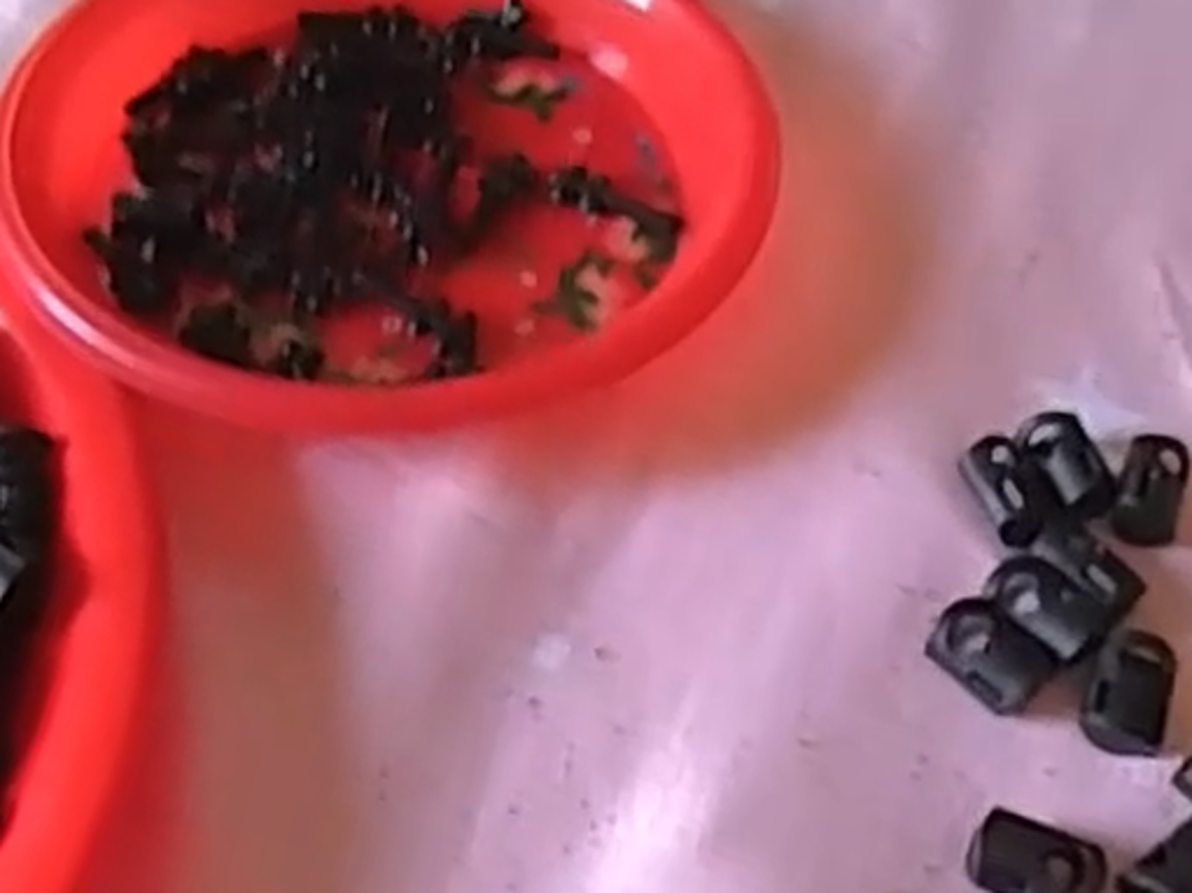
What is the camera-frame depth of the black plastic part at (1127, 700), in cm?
28.1
